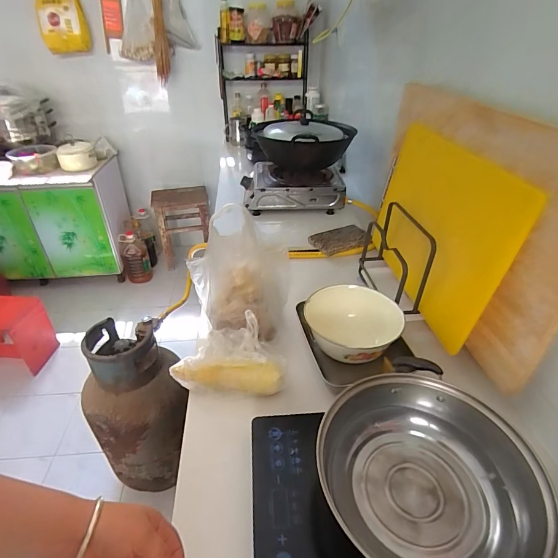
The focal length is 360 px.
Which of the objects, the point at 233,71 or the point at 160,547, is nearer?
the point at 160,547

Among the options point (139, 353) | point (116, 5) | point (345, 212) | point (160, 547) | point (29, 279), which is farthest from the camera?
point (29, 279)

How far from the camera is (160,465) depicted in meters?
1.16

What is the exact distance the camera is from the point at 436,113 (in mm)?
819

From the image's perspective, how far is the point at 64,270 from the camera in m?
2.23

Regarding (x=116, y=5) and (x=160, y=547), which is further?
(x=116, y=5)

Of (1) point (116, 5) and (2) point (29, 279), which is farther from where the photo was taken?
(2) point (29, 279)

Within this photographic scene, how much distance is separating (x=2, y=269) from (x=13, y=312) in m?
0.73

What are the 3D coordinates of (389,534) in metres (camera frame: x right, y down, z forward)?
(0.136, 0.316, 0.444)

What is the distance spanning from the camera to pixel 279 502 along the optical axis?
480 mm

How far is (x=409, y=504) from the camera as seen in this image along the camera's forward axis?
0.47 metres

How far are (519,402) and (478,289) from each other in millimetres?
213

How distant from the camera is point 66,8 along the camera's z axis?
1.70m

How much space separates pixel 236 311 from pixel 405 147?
618 mm

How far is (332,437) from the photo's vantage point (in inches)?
20.90

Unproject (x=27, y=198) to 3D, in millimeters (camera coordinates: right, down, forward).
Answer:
(-1328, -427, 1900)

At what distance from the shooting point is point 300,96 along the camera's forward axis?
2.22 meters

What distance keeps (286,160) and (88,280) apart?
1.69m

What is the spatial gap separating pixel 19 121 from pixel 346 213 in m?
1.82

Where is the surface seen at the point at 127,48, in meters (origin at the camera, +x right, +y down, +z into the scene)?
(-0.788, -1.200, 1.869)

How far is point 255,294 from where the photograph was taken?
0.75 metres

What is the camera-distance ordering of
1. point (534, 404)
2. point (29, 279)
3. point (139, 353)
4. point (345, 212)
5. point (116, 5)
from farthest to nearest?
point (29, 279) > point (116, 5) > point (345, 212) > point (139, 353) > point (534, 404)

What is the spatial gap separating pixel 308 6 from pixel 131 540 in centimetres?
252.3
